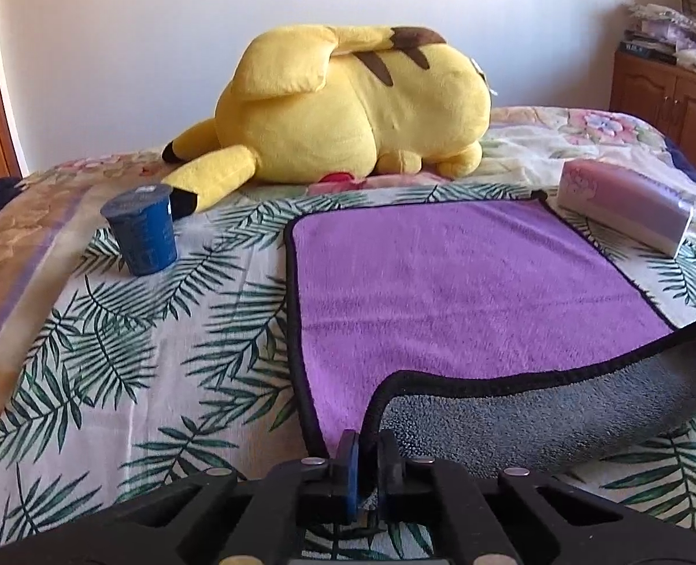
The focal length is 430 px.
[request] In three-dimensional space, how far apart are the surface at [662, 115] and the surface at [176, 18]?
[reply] roughly 178.2 cm
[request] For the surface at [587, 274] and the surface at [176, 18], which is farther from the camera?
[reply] the surface at [176, 18]
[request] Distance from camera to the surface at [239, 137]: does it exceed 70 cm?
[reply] no
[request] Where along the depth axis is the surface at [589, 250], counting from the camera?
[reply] roughly 35.5 cm
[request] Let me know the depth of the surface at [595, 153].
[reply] roughly 69.5 cm
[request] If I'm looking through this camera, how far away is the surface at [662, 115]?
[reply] roughly 123.0 cm
